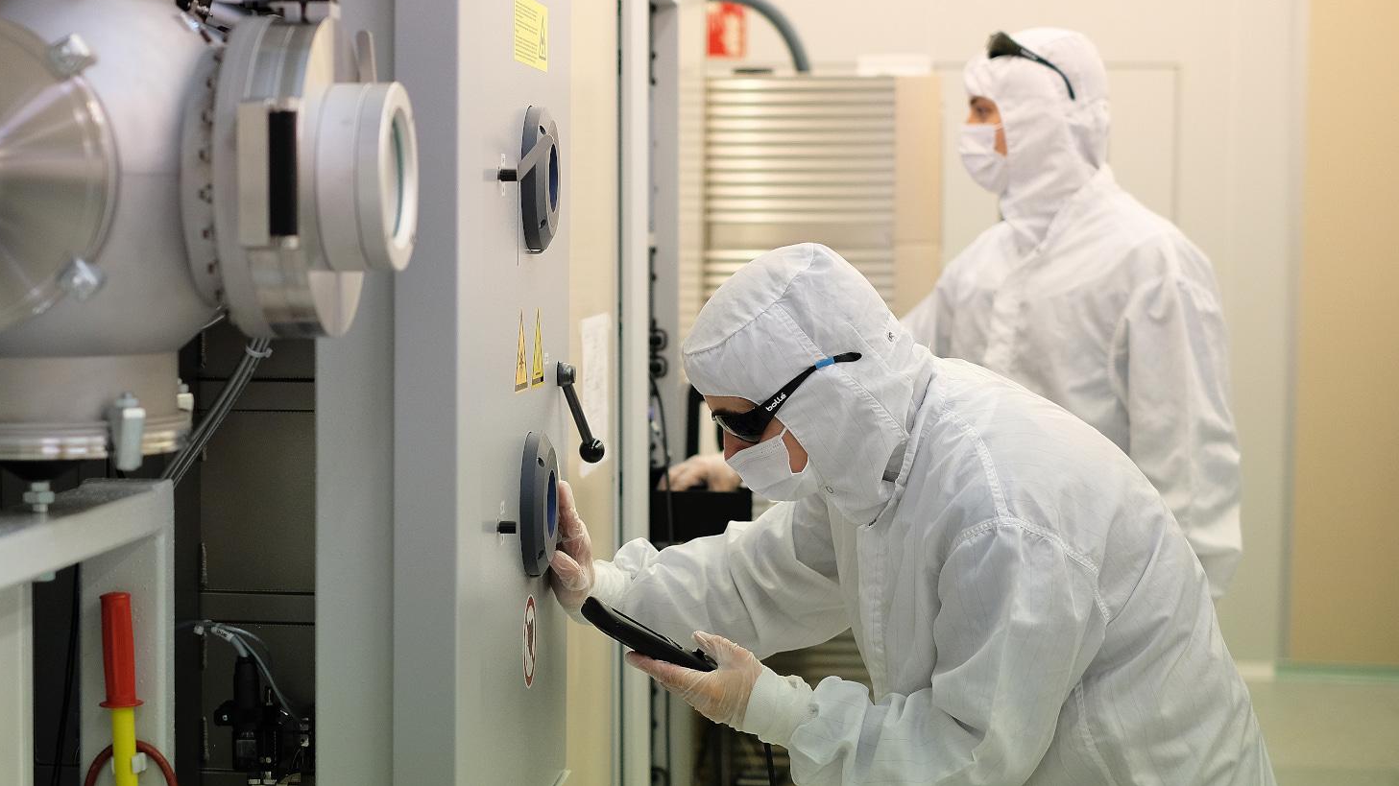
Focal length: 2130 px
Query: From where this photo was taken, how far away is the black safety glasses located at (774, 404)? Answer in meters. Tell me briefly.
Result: Depth: 2.19 metres.
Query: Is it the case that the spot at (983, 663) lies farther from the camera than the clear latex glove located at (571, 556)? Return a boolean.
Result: False
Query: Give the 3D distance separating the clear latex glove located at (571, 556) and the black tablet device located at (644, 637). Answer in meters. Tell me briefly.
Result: Roughly 0.22 metres.
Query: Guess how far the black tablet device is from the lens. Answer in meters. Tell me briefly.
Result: Close to 2.23 metres.
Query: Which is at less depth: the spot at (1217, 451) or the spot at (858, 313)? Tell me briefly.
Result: Pretty sure it's the spot at (858, 313).
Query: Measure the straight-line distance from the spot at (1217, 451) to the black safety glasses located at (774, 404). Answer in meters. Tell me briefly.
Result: Looks like 1.19 metres.
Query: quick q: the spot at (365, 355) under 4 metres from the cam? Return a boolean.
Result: True
